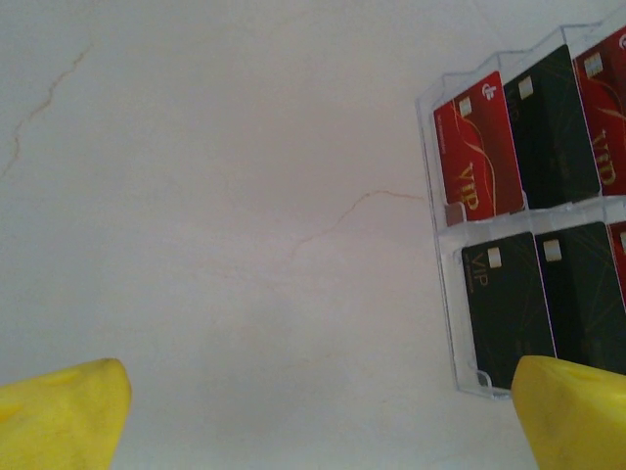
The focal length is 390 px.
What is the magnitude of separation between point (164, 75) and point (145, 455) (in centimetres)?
23.2

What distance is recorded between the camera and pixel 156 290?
0.744 ft

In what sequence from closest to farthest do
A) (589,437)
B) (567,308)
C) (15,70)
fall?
(589,437) → (567,308) → (15,70)

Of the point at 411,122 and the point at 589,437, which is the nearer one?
the point at 589,437

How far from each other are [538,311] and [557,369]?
136 millimetres

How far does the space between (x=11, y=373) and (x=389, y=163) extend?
256mm

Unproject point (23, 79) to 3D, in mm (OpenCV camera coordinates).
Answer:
(-185, -99, 244)

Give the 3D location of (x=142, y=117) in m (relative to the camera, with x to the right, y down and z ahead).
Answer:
(-0.111, -0.076, 0.247)

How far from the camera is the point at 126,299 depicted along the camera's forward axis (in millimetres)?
224

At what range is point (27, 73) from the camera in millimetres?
245

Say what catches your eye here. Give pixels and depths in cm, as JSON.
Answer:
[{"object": "worktop", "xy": [245, 245], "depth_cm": 23.8}]

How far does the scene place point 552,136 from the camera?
0.211 m

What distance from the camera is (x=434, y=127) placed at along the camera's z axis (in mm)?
270

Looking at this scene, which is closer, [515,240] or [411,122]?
[515,240]

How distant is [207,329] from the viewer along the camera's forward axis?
0.740 ft

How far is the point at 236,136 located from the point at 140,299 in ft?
0.385

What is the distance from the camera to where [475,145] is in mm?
237

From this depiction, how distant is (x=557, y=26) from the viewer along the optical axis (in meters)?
0.301
